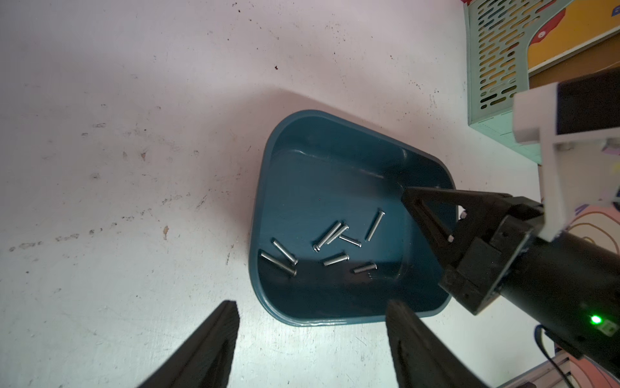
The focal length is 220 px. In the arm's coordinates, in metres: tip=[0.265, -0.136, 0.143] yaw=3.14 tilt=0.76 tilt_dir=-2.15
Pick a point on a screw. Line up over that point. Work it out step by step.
Screw: at (332, 231)
Where the gripper would land: (247, 265)
Error right in the image: about 0.095 m
Error up in the image: about 0.030 m
Image right, in the arm's axes = (cos(yaw), sin(yaw)) = (cos(3.14), sin(3.14)) = (-1.000, 0.002)
Image up, in the arm's axes = (-sin(yaw), cos(yaw)) = (-0.002, -1.000)
Move = error right * image right + error up * image up = 0.095 * (-1.000, 0.002) + 0.030 * (-0.002, -1.000) = (-0.095, -0.030) m
Target = tip + move = (0.265, -0.136) + (-0.095, -0.030) = (0.170, -0.166) m
Distance to move = sqrt((-0.095)^2 + (-0.030)^2) = 0.100 m
Lined up before moving (within 0.02 m)? 0.100 >= 0.02, so no
